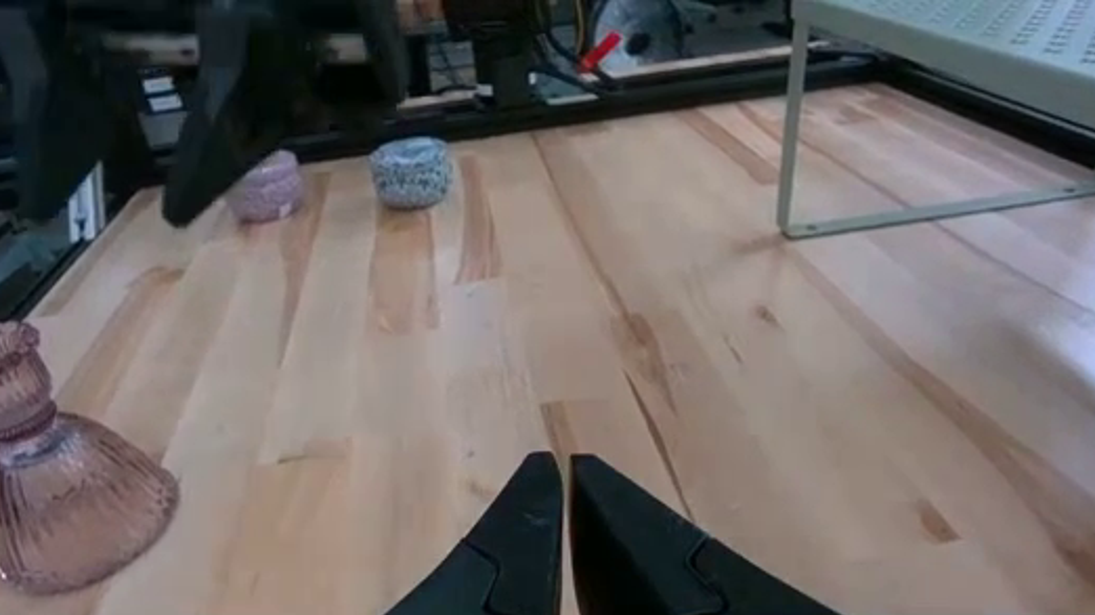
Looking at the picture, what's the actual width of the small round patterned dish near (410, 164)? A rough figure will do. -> My estimate is 6 centimeters.
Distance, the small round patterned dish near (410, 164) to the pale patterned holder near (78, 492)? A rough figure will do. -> Around 33 centimeters, point to point.
